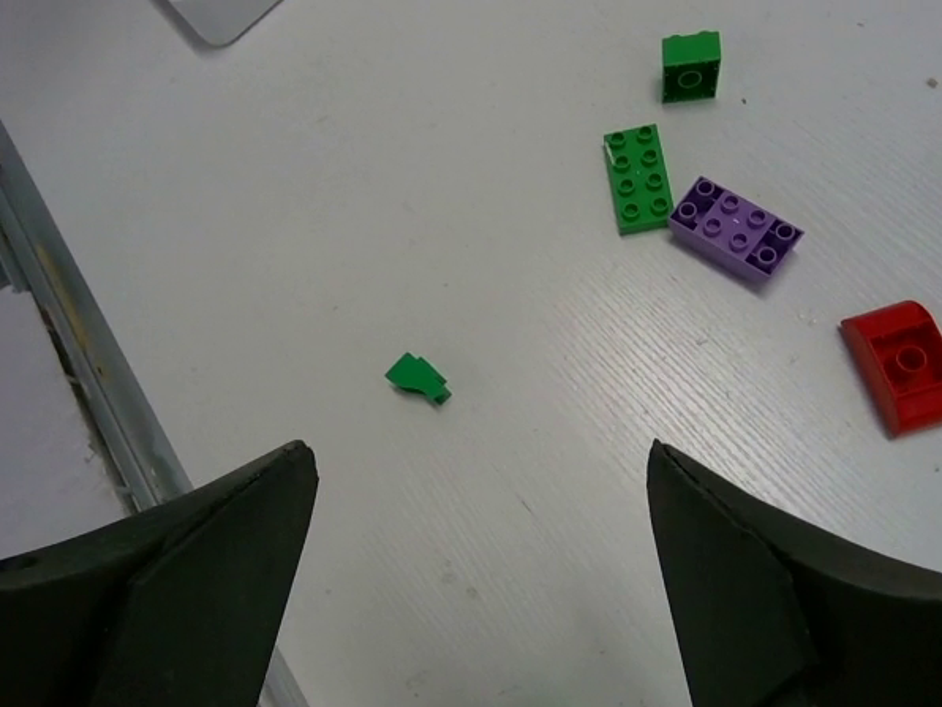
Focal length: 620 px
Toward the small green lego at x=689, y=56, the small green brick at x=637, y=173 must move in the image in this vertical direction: up.
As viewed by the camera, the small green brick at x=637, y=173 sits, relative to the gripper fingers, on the right.
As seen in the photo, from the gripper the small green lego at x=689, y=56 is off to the right.
